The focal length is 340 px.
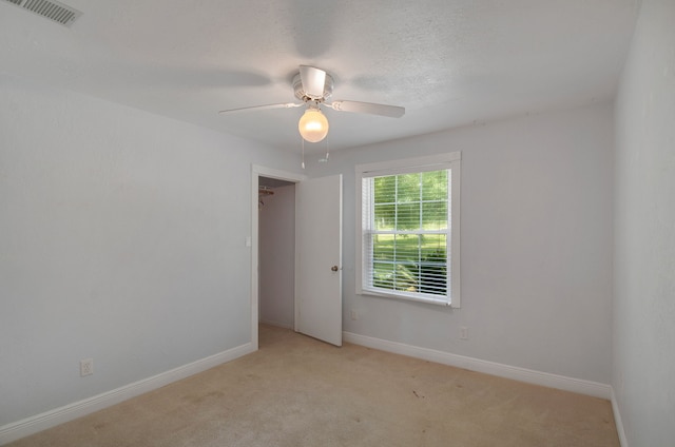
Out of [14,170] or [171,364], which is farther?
[171,364]

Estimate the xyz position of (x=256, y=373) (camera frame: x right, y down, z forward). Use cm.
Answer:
(-76, 141, 319)

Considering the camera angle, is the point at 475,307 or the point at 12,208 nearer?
the point at 12,208

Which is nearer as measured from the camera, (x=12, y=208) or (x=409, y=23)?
(x=409, y=23)

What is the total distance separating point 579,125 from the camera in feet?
9.15

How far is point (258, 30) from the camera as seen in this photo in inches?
67.5

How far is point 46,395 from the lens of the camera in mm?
2326

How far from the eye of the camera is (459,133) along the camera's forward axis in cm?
339

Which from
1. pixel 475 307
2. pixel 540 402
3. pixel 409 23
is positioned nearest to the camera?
pixel 409 23

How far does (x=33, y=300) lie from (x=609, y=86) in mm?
4238

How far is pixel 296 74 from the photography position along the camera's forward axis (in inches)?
85.1

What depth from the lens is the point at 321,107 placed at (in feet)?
9.04

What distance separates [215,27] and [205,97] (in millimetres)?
971

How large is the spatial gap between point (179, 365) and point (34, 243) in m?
1.55

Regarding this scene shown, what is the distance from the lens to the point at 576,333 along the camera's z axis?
9.17 feet

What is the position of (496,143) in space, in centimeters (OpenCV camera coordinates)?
(149, -75, 318)

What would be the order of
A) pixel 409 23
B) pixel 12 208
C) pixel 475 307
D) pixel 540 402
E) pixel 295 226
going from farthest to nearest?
1. pixel 295 226
2. pixel 475 307
3. pixel 540 402
4. pixel 12 208
5. pixel 409 23

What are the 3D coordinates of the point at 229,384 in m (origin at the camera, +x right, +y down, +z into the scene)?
(-0.95, 1.41, 2.97)

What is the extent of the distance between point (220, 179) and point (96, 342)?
1.76 metres

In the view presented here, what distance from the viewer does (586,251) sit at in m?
2.77

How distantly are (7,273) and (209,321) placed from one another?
1.60 meters

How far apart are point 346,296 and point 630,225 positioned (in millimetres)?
2917

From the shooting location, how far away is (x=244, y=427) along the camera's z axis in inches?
91.2
